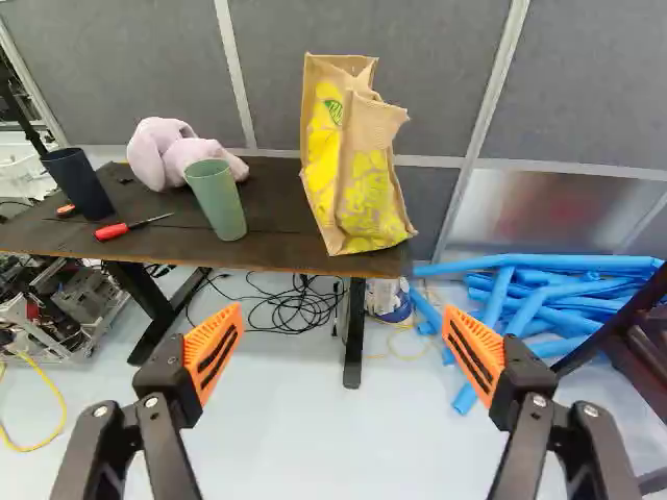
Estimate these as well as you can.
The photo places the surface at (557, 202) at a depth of 1.07 metres.
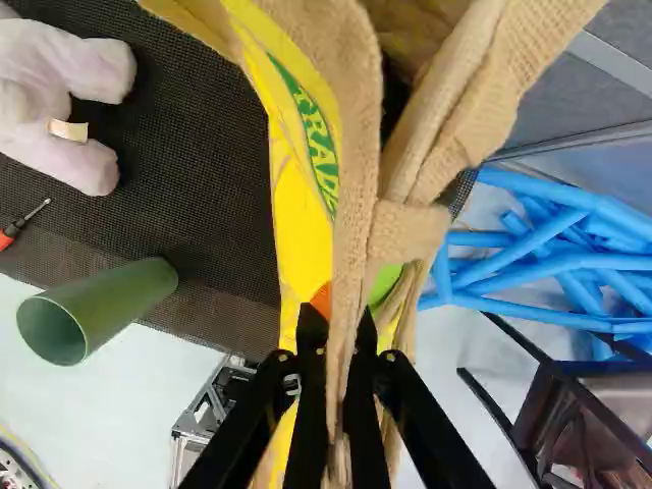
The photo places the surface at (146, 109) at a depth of 0.34 metres.
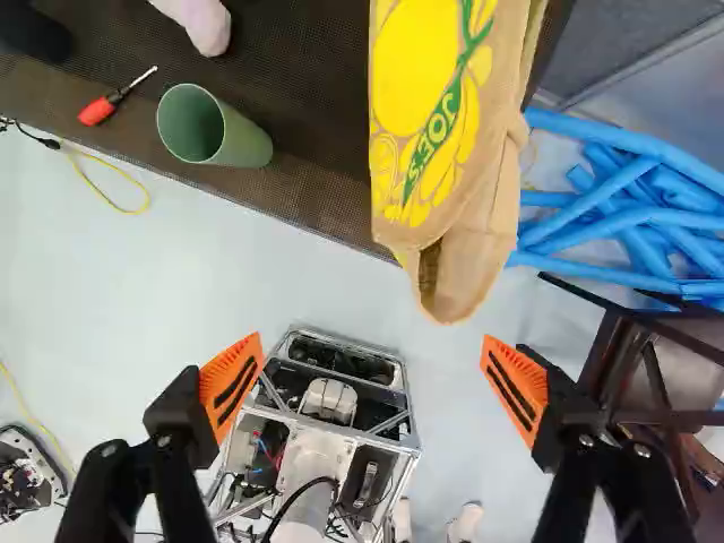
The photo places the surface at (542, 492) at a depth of 1.51 metres.
